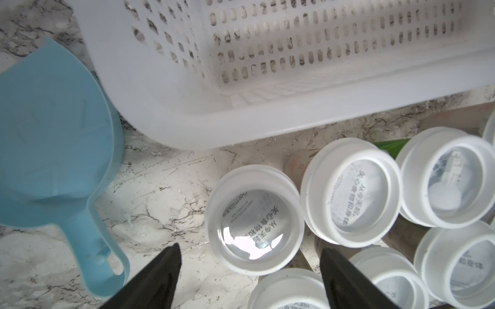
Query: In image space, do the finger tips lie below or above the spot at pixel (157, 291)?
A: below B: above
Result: B
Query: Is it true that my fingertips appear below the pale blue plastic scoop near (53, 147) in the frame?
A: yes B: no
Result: A
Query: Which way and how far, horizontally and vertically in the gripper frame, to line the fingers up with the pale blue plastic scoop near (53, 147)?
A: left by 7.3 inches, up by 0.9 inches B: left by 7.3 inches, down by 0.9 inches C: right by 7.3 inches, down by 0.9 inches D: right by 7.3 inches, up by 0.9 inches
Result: A
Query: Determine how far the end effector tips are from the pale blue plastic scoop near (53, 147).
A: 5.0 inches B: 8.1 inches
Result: B
